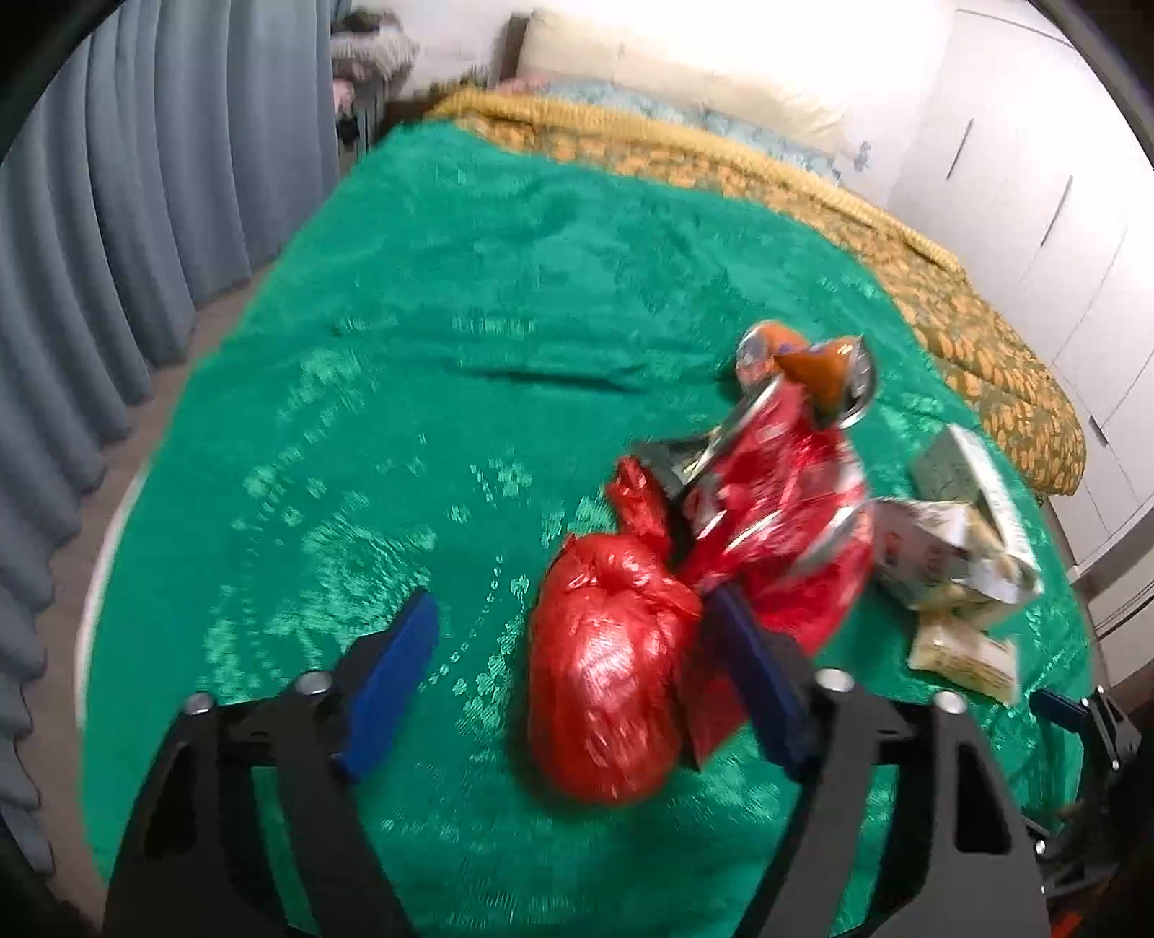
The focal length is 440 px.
**What's the camera's distance to the crushed orange can?**
21.1 cm

**Exceeds 7 cm in width: the knotted red plastic bag?**
no

**What is the distance between the camera and the red foil wrapper?**
12.8 cm

**Estimate depth: the green bedspread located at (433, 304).**
23.6 cm

